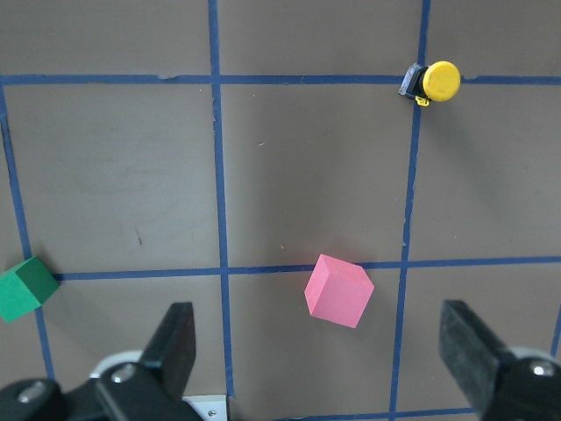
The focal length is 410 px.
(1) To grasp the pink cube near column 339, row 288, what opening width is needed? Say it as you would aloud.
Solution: eight centimetres
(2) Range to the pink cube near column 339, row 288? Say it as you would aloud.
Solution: forty-eight centimetres
